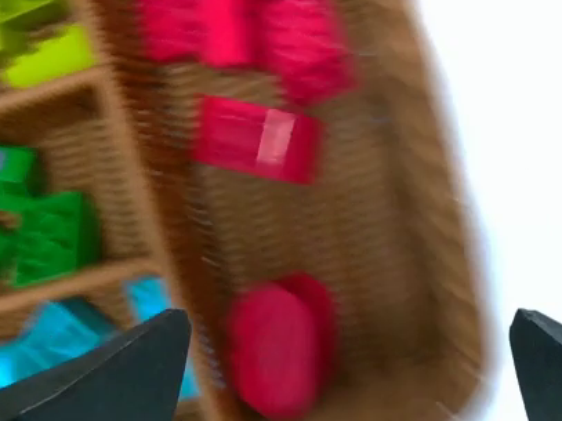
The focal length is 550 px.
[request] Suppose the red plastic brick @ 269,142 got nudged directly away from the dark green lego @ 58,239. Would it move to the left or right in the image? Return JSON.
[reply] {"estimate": "right"}
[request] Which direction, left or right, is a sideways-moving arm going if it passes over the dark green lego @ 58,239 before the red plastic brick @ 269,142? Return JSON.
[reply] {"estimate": "right"}
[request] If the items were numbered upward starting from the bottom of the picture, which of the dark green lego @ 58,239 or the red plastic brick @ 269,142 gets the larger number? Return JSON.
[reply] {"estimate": "the red plastic brick"}
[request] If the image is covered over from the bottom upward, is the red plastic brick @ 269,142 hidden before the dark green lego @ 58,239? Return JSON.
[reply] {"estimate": "no"}
